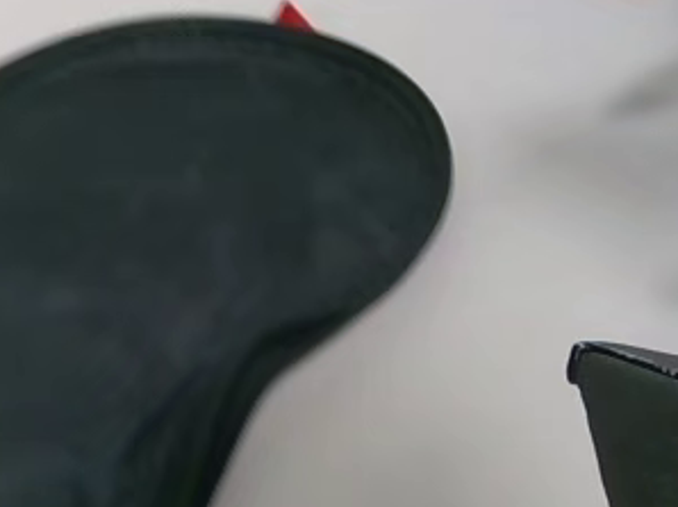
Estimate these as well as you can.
**what depth is the case at (139, 246) at**
27.0 cm.

**Need to know the nearer one: the spot at (638, 419) or the spot at (310, 387).**
The spot at (638, 419).

**How far into the scene is the spot at (233, 380), counting from the camera?**
22.9 cm.

**For this image, is the camera closer to the spot at (278, 396) or not, when compared with the spot at (151, 178)?**
Yep.

**Not the pixel distance, the real one: how far is the spot at (233, 380) from the case at (139, 246)?**
6.4 cm.

**For this image, is the spot at (32, 480) less than 10 cm away from the camera?**
Nope.

